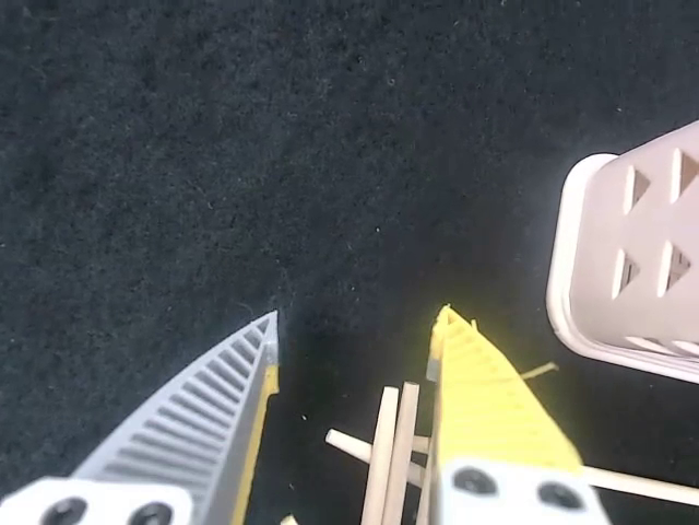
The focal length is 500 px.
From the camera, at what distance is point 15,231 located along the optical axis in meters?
0.135

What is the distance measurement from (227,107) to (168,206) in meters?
0.035

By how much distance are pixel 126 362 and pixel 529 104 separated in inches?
6.09

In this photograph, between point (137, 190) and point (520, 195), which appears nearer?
point (137, 190)

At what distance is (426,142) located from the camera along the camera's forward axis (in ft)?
0.541

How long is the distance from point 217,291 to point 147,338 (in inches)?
0.90

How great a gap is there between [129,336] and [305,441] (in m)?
0.058

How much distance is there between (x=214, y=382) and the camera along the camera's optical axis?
102mm

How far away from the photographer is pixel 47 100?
14.1cm

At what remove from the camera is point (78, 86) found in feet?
0.471

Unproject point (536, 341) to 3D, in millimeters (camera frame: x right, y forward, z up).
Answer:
(66, 164, -28)

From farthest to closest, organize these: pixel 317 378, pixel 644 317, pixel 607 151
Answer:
pixel 607 151 > pixel 317 378 > pixel 644 317

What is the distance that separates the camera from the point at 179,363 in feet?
0.460

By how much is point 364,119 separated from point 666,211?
8.9cm

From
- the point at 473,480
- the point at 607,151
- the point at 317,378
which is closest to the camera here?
the point at 473,480

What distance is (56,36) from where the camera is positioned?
5.66 inches

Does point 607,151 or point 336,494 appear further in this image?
point 607,151

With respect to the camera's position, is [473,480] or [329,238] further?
[329,238]

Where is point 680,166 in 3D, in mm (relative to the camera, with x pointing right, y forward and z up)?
(87, 126, 23)

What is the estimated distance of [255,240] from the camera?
0.149 meters

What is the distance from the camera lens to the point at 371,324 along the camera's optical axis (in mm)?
154

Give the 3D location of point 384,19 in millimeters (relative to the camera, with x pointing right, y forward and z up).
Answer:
(16, 168, 79)

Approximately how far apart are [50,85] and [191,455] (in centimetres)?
11.6
